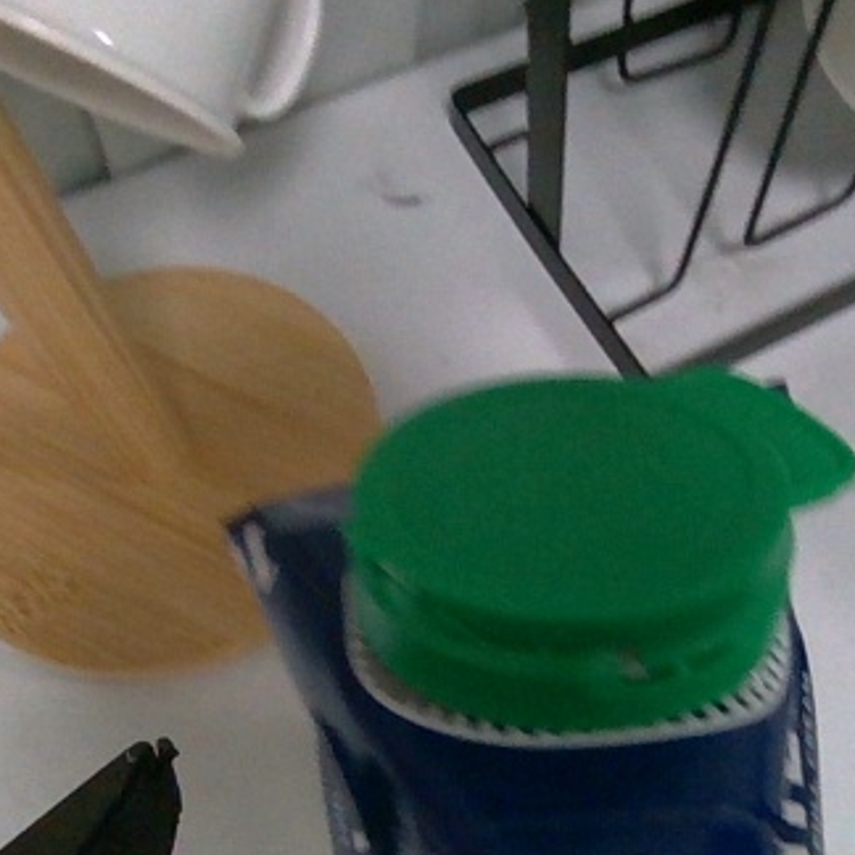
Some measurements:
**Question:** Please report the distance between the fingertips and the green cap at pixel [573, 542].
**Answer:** Roughly 39 mm.

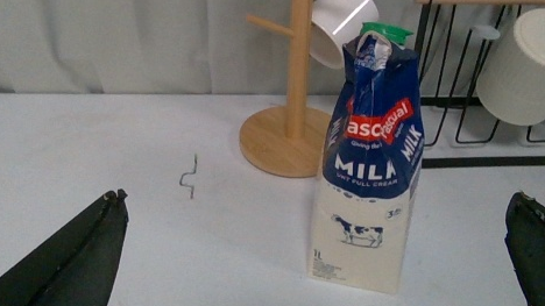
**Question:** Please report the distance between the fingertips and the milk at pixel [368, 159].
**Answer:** Roughly 206 mm.

